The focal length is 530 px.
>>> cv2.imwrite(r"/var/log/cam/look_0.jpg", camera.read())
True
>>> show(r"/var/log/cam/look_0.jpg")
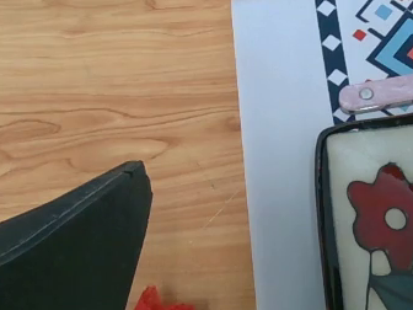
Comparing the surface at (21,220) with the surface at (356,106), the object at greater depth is the surface at (356,106).
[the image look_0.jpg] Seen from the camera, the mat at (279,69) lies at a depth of 9.5 inches.
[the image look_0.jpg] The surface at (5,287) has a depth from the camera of 3.5 inches.
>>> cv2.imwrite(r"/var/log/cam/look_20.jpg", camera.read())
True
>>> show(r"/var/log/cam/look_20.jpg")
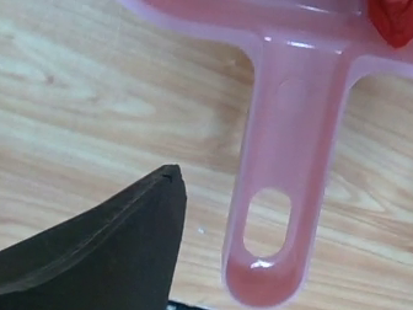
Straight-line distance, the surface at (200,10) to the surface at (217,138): 2.0 inches.
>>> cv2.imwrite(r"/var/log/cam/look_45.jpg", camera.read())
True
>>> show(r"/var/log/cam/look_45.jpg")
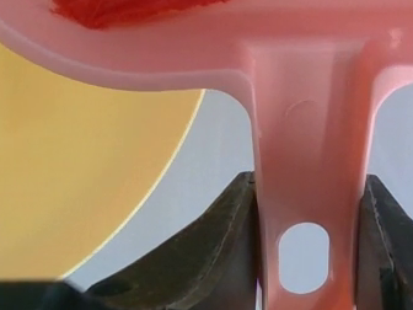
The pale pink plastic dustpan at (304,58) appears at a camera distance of 4.0 inches.
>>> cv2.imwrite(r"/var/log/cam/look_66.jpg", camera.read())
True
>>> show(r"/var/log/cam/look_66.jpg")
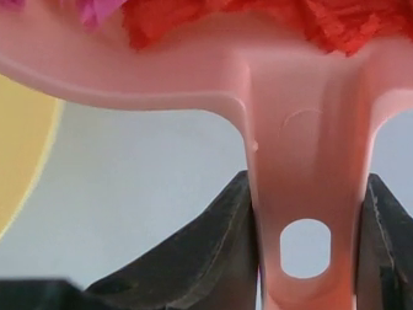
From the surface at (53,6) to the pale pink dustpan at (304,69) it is 2.0 inches.
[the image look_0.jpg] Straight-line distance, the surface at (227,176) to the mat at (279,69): 2.2 inches.
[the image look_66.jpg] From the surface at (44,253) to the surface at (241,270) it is 7.9 inches.
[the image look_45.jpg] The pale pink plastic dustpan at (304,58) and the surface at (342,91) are 0.4 inches apart.
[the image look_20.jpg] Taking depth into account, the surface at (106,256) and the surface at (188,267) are 5.1 inches apart.
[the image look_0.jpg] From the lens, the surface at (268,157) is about 8.9 inches away.
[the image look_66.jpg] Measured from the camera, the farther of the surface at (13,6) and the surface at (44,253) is the surface at (44,253).
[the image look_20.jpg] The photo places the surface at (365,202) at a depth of 7.9 inches.
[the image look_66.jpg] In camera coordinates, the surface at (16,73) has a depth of 3.9 inches.
